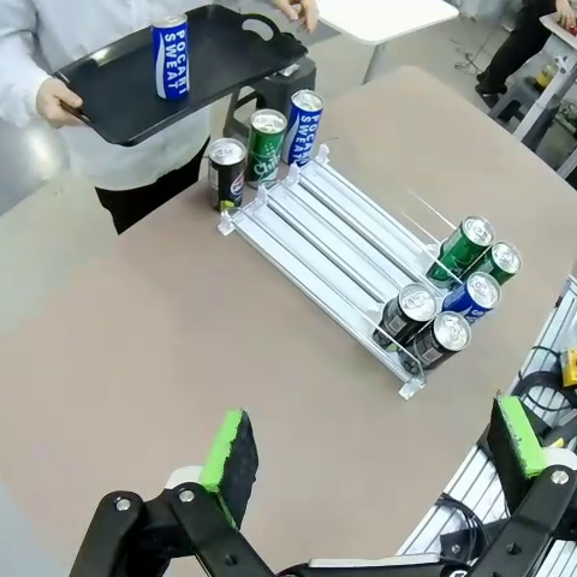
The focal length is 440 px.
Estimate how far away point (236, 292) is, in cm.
60.7
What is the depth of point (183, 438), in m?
0.50
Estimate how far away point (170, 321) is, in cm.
56.4
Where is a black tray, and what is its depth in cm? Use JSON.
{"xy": [113, 81], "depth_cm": 56.9}
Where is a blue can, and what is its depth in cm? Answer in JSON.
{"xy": [476, 297], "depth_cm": 53.1}
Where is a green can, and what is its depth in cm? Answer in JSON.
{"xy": [268, 123], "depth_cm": 58.9}
